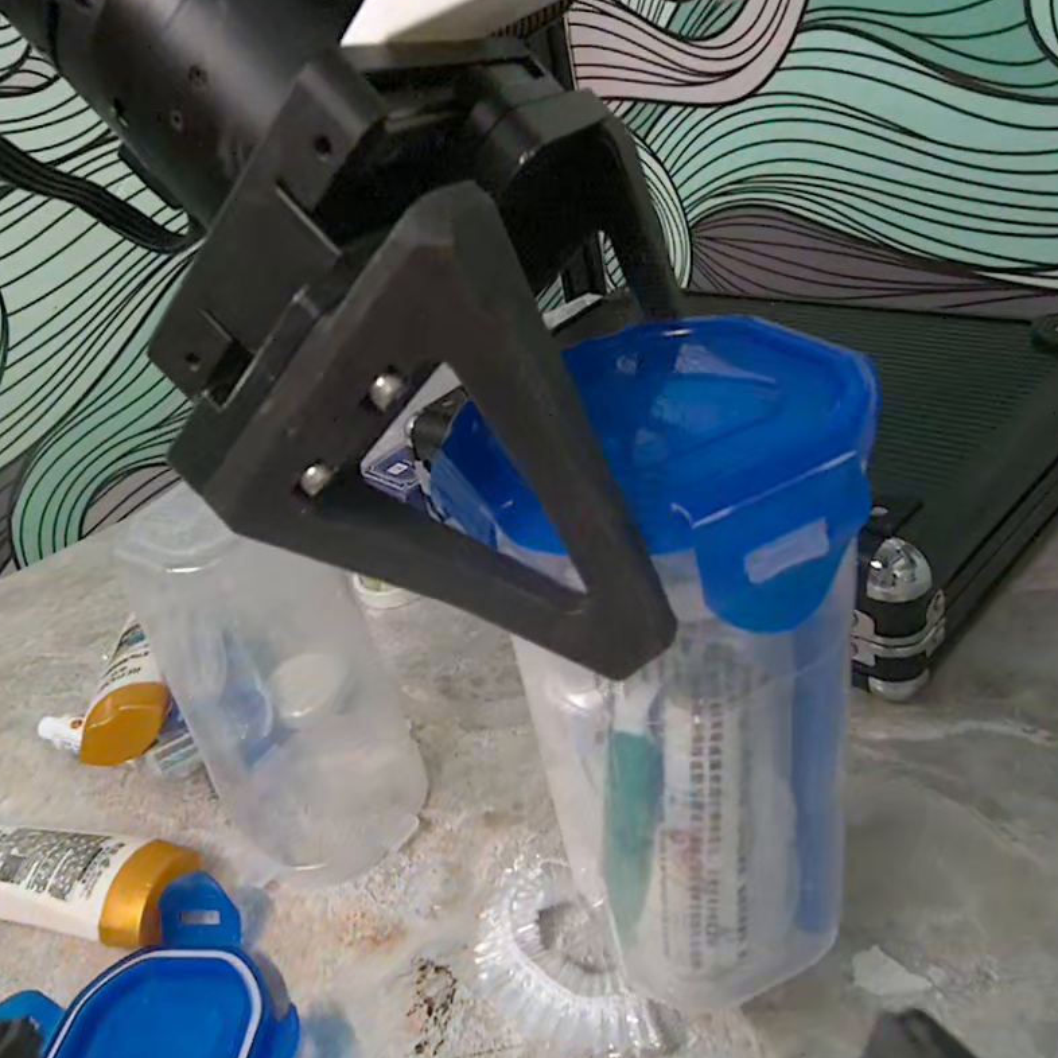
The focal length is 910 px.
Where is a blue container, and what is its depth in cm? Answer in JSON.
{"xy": [692, 754], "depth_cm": 19.0}
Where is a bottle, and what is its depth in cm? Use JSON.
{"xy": [81, 883], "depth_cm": 35.2}
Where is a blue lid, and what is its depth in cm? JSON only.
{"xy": [181, 1035], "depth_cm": 30.8}
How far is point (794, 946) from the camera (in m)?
0.233
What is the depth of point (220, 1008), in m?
0.313
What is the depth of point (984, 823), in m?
0.307
